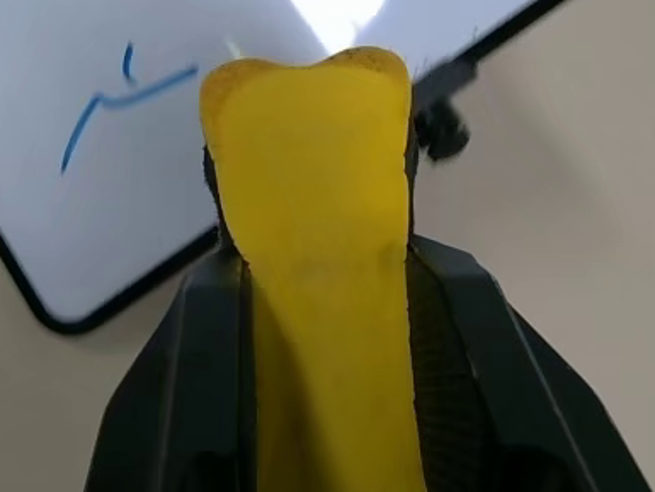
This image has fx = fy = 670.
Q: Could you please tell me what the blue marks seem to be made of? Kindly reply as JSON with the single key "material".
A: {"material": "marker ink"}
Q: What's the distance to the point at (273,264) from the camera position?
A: 9.1 centimeters
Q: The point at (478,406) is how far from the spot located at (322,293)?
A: 2.9 centimeters
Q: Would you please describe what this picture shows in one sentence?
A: A long yellow piece with dark parts on either side reaches over a shiny white board that has a black border and a few blue strokes, with a plain beige surface around it.
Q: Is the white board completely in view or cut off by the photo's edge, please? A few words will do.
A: Partly cut off
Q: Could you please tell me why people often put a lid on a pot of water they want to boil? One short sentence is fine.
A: A lid keeps heat in, so the water boils sooner.
